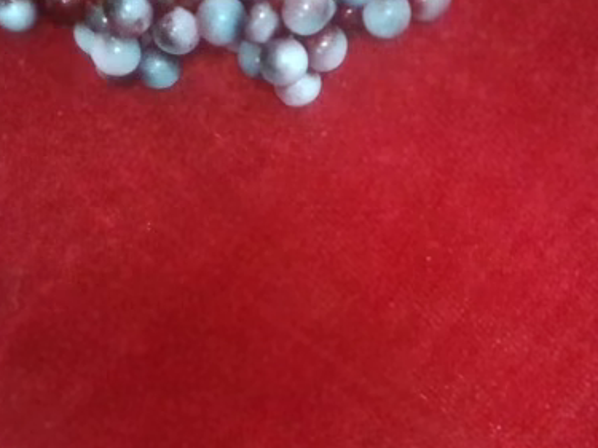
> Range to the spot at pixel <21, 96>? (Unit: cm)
Roughly 41.8 centimetres.
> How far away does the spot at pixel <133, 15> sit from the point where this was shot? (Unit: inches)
14.6 inches from the camera.
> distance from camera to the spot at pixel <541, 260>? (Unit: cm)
That's 37.0 centimetres.
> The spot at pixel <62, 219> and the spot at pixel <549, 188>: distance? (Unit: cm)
Approximately 19.2 centimetres.
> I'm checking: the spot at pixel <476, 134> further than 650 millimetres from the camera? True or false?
False.
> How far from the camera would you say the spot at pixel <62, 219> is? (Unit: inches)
15.5 inches or so.
